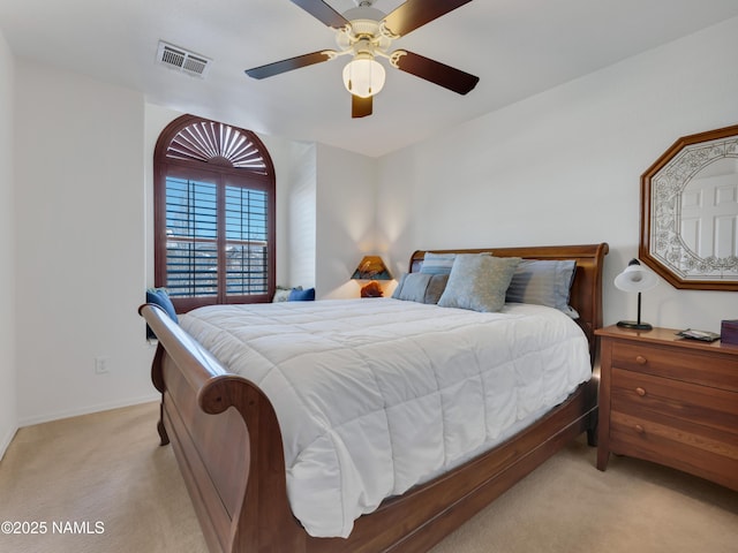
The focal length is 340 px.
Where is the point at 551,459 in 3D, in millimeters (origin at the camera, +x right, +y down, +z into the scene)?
(1082, 1082, 2012)

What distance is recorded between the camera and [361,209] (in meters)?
4.20

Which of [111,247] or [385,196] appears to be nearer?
[111,247]

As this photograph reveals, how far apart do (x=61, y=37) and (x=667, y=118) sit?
3769mm

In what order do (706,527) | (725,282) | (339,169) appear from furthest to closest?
(339,169) > (725,282) > (706,527)

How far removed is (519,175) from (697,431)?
2018mm

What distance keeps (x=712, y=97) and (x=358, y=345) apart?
8.09ft

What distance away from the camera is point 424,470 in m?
1.16

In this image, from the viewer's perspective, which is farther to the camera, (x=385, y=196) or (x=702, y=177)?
(x=385, y=196)

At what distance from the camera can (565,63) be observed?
2.31 metres

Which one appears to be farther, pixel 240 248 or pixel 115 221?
pixel 240 248

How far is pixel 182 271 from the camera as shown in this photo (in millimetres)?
3783

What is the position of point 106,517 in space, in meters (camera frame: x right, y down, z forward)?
(-1.17, 1.07, 1.51)

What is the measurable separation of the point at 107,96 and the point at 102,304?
63.6 inches

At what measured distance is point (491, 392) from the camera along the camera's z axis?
145 cm

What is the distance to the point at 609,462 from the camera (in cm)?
198

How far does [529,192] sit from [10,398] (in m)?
3.95

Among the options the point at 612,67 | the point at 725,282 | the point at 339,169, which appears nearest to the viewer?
the point at 725,282

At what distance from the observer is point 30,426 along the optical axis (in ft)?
7.67

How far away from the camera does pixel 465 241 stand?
3.23 metres

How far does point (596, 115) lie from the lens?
2389 mm

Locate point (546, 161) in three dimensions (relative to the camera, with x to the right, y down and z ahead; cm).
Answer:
(139, -90, 267)

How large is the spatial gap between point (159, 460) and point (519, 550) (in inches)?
74.7
